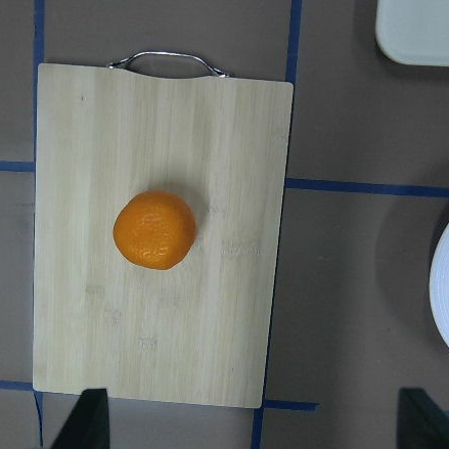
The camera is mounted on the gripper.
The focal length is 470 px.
<question>Vertically, in the gripper's view, how far is the orange from the jaws' center line?
A) 0.030 meters up
B) 0.030 meters down</question>
<answer>A)</answer>
<question>How much lateral travel brings the tool tip in line with the orange?
A) 0.064 meters right
B) 0.064 meters left</question>
<answer>B)</answer>
<question>What's the lateral misalignment of the wooden cutting board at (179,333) relative to the jaws?
A) 0.049 meters left
B) 0.049 meters right</question>
<answer>A)</answer>
<question>Estimate the distance from the camera to the wooden cutting board.
A) 0.294 meters
B) 0.485 meters</question>
<answer>B)</answer>
<question>how far till the fingertips are even with the orange
A) 0.134 meters
B) 0.243 meters
C) 0.074 meters</question>
<answer>B)</answer>
